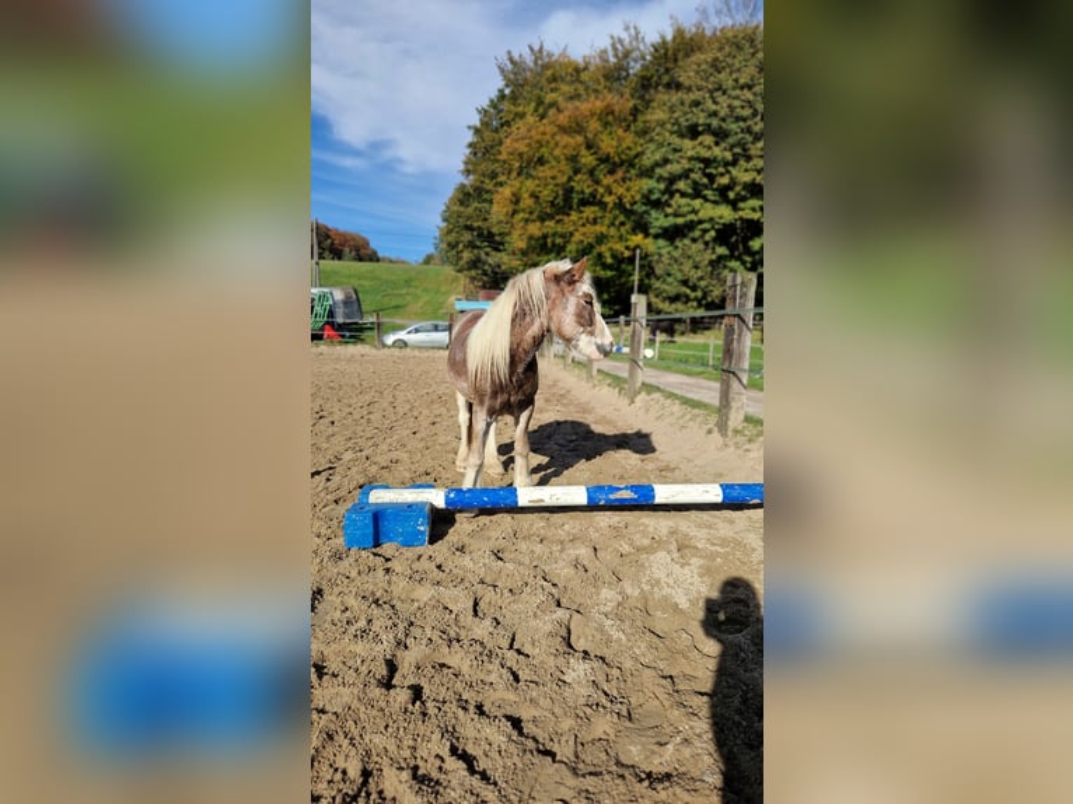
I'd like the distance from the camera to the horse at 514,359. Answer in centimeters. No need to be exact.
~382 cm
